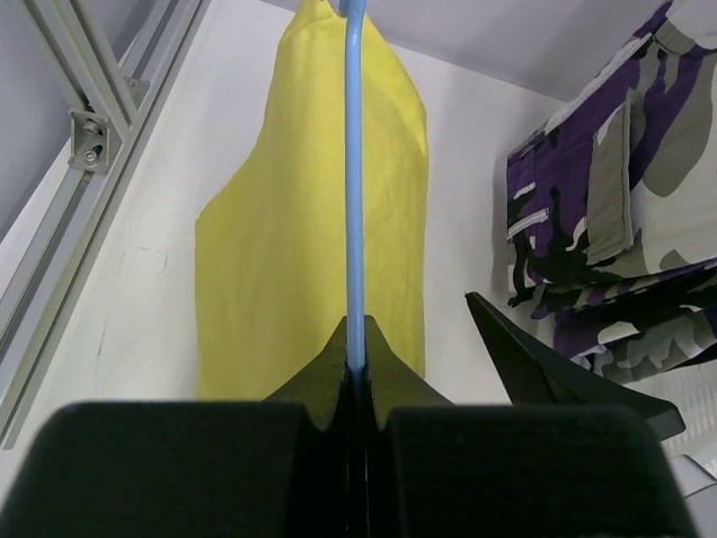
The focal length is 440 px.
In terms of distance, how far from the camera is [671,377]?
0.48 meters

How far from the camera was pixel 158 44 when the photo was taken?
0.49 metres

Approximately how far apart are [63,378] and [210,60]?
39.3cm

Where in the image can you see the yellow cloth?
[280,225]

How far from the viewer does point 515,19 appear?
1.807 feet

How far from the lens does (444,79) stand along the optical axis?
0.60 metres

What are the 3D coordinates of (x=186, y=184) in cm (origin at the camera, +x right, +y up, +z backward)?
(-18.5, 9.1, -47.3)

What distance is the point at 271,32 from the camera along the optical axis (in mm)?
574

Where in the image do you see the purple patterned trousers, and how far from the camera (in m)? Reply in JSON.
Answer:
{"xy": [607, 225], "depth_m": 0.335}

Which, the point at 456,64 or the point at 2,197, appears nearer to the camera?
the point at 2,197

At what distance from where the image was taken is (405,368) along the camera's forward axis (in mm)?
98

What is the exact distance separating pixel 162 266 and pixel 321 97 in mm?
269

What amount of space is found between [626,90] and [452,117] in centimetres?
23.5

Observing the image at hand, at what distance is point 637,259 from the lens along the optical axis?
297 millimetres

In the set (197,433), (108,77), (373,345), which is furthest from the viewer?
(108,77)

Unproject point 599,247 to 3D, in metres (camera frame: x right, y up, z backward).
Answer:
(0.187, 0.017, -0.338)

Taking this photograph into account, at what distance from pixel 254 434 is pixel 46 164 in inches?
20.83

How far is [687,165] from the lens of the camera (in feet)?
0.92

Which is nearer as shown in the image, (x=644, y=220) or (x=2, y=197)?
(x=644, y=220)
